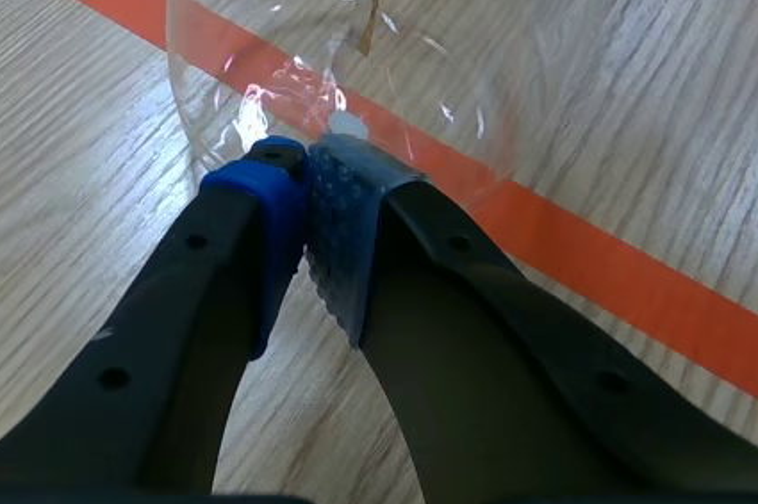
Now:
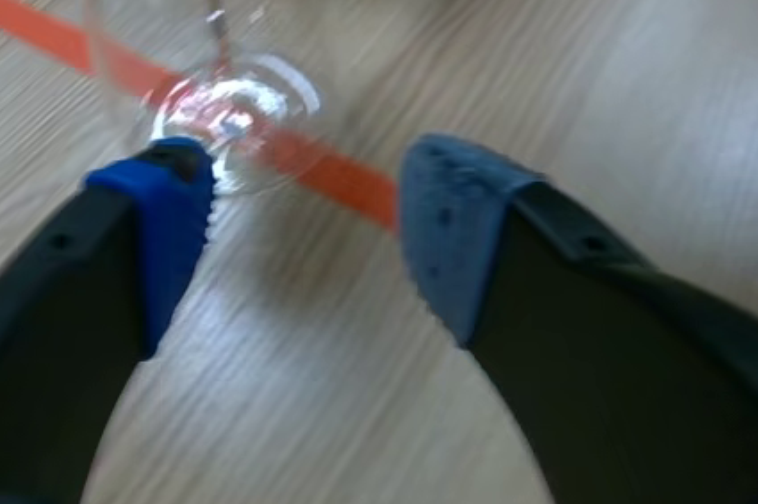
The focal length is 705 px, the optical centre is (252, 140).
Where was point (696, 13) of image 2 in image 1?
out of view
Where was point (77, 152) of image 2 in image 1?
[113, 146]
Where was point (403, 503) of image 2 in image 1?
out of view
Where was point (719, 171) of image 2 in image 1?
out of view
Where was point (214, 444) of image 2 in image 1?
out of view
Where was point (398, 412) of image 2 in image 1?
out of view
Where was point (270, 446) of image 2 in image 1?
out of view
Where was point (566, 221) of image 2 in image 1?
on the gripper
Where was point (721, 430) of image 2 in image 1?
on the gripper
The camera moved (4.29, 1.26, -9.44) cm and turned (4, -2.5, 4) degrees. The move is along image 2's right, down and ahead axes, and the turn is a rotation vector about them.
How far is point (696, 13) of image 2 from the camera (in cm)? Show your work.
In image 1: out of view, so can't triangulate
Depth ≈ 30.2 cm
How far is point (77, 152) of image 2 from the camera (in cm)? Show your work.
In image 1: (113, 146)
Lens distortion: small
Without the rotation = (113, 146) rotated by (-4, 2.5, -4) degrees = (147, 204)
Disparity in x = 147 − 77 = 70 px
Pixels from centre = 147 − 252 = -105 px
Depth = (focal length × move right − pixels from centre × move ahead) ÷ disparity = (705 × 4.29 − (-105) × (-9.44)) ÷ 70 = (3024.45 − 991.2) ÷ 70 = 2033.25 ÷ 70 = 29.0 cm
